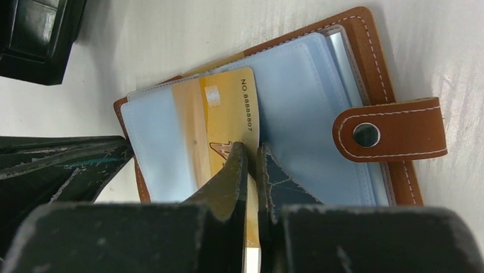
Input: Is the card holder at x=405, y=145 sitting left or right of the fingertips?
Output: right
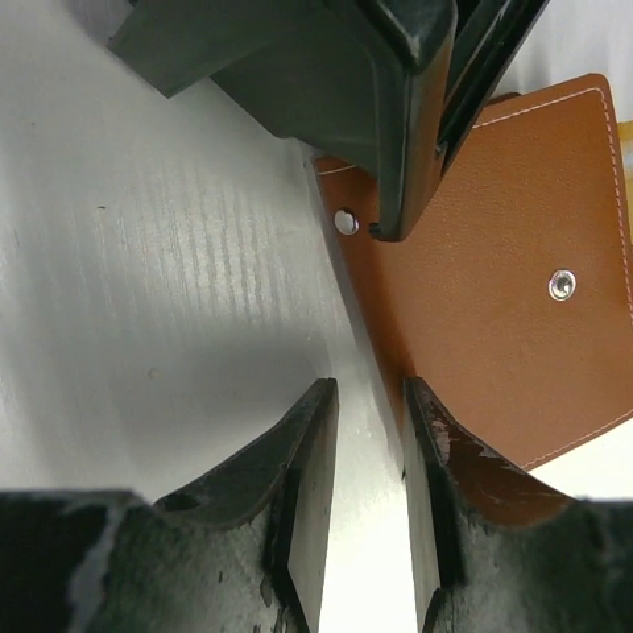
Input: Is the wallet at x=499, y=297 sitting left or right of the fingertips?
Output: right
